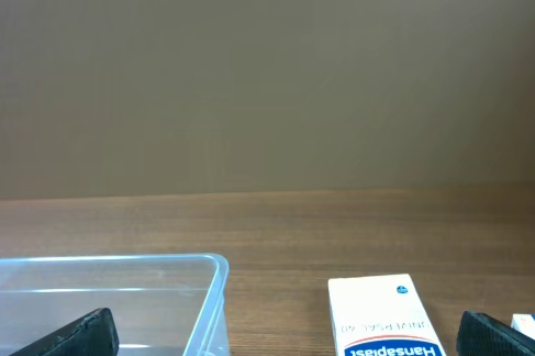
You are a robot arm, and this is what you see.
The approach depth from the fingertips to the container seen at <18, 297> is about 18 cm.
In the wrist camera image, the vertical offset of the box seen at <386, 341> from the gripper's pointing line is 15 cm down.
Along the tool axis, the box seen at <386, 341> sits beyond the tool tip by 14 cm.
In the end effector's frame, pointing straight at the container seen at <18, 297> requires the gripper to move down.
